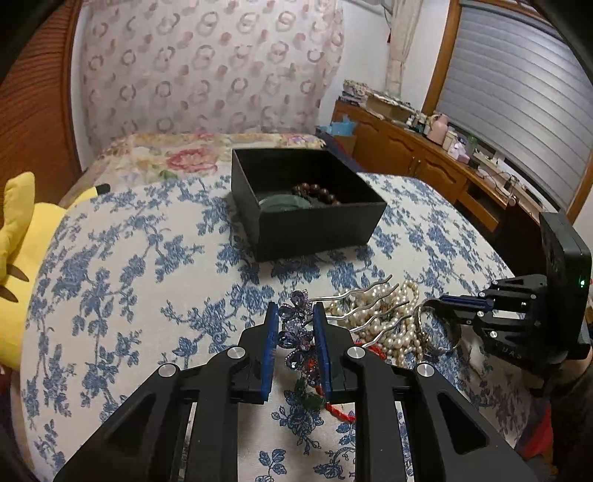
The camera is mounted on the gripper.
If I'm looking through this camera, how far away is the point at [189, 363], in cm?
The point at [189, 363] appears at a camera distance of 12.8 cm.

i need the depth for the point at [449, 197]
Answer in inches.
Measured from the camera, the point at [449, 197] is 44.5 in away.

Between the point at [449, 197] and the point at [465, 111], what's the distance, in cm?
The distance separating the point at [449, 197] and the point at [465, 111] is roughly 88.5 cm.

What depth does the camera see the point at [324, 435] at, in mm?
The point at [324, 435] lies at roughly 110 mm from the camera.

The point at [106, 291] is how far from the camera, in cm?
The distance from the camera to the point at [106, 291] is 14.4 cm.

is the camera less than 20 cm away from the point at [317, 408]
yes

